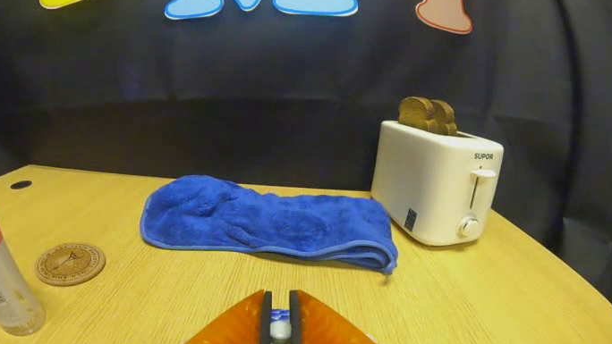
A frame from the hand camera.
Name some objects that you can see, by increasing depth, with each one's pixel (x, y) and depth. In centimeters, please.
- round wooden coaster: [65, 264]; 24.7 cm
- white toaster: [438, 188]; 31.7 cm
- blue towel: [191, 212]; 38.2 cm

